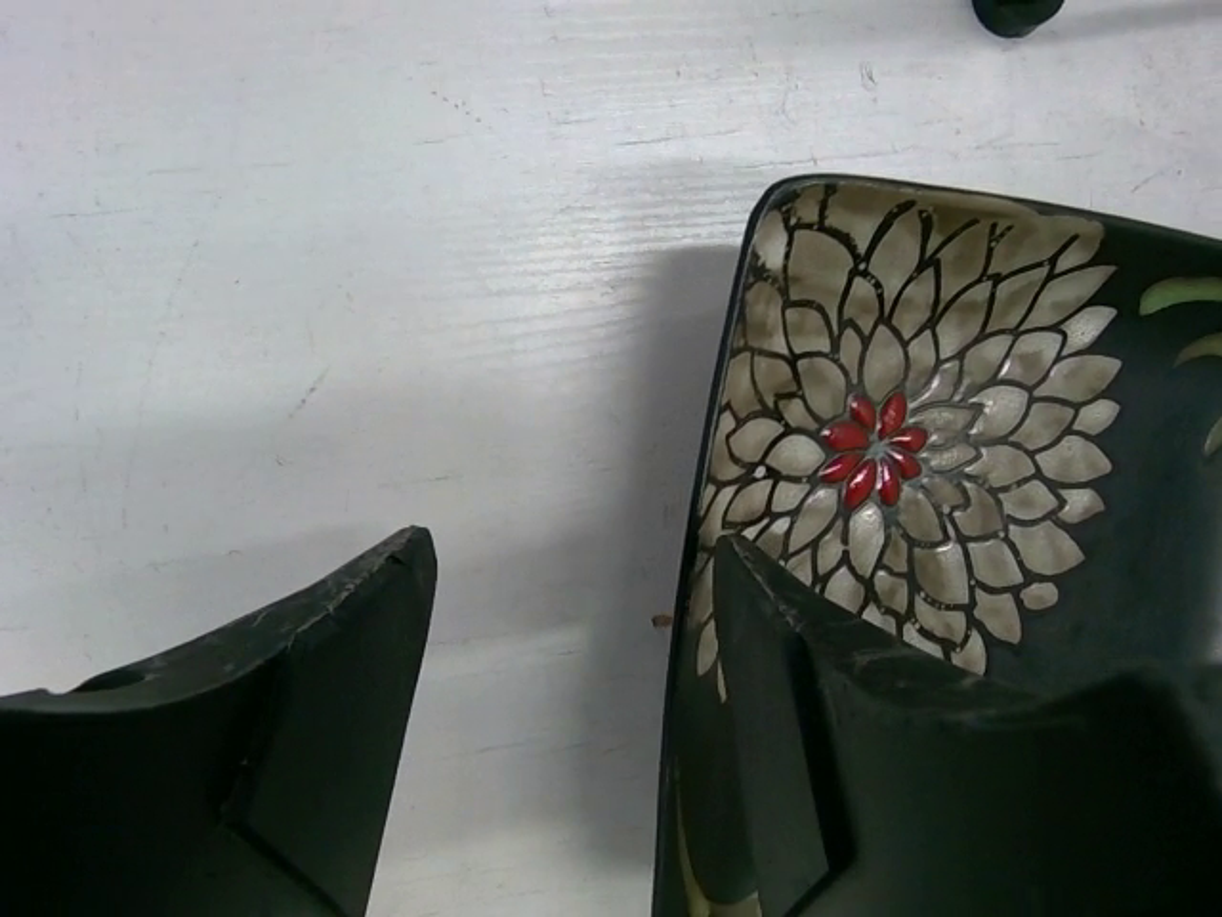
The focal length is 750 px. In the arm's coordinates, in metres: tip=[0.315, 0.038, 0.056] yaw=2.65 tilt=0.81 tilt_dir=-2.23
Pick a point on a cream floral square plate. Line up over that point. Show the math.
Cream floral square plate: pixel (965, 430)
Spot straight below the gripper: (546, 515)
Offset right in the picture: about 0.103 m
Offset up in the picture: about 0.022 m
Picture right, in the arm's axes = (cos(yaw), sin(yaw)) = (cos(2.65), sin(2.65)) = (-0.882, 0.472)
Picture up, in the arm's axes = (-sin(yaw), cos(yaw)) = (-0.472, -0.882)
Move = offset right * picture right + offset up * picture up = 0.103 * (-0.882, 0.472) + 0.022 * (-0.472, -0.882) = (-0.101, 0.029) m
New position = tip + move = (0.315, 0.038) + (-0.101, 0.029) = (0.214, 0.067) m
Distance to move = sqrt((-0.101)^2 + 0.029^2) = 0.105 m
Lined up to begin with (within 0.02 m)? 0.105 >= 0.02, so no
